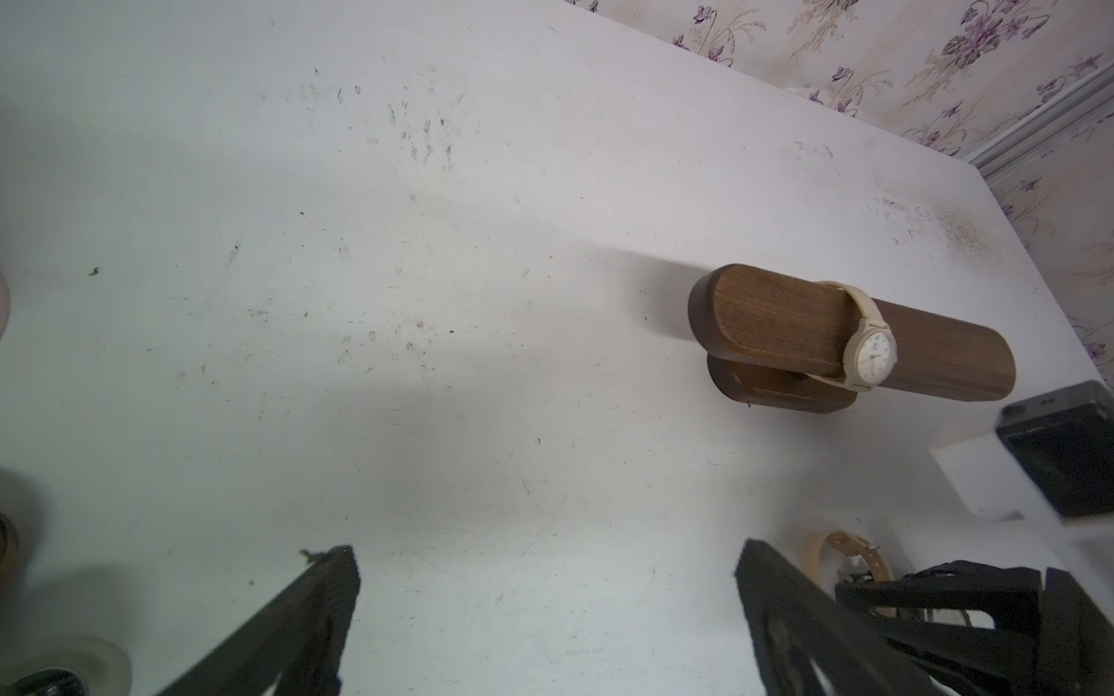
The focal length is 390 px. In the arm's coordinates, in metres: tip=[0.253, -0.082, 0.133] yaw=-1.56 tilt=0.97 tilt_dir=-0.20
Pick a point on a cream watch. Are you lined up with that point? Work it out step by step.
Cream watch: pixel (872, 346)
Going straight down, the gripper lands at: (480, 558)
Gap right in the image ≈ 0.199 m
Gap up in the image ≈ 0.099 m
Image right, in the arm's axes = (cos(yaw), sin(yaw)) = (cos(-1.56), sin(-1.56)) = (0.011, -1.000)
Image up, in the arm's axes = (-sin(yaw), cos(yaw)) = (1.000, 0.011)
Move = gap right × image right + gap up × image up = 0.199 × (0.011, -1.000) + 0.099 × (1.000, 0.011) = (0.101, -0.198) m
Goal = tip + move = (0.253, -0.082) + (0.101, -0.198) = (0.354, -0.280) m
Distance to move = √(0.101² + (-0.198)²) = 0.222 m
Lined up (within 0.02 m)? 0.222 ≥ 0.02, so no
